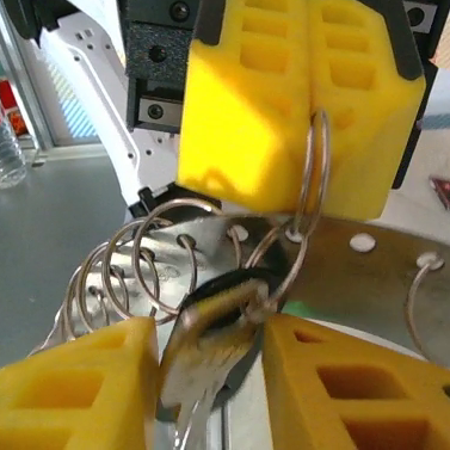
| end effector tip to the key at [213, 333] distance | 0.01 metres |
